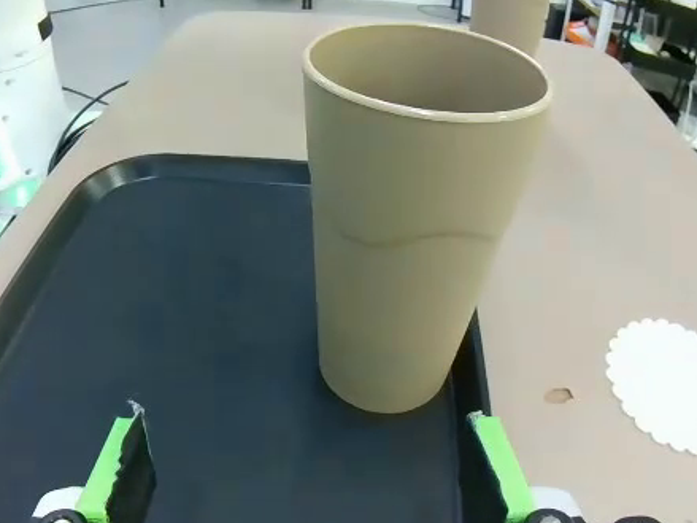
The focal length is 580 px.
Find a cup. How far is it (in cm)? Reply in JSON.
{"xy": [426, 116], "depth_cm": 15.1}
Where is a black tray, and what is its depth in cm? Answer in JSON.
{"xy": [165, 290], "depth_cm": 32.4}
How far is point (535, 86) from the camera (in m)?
0.182
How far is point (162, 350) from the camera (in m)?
0.290
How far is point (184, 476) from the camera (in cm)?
23.6
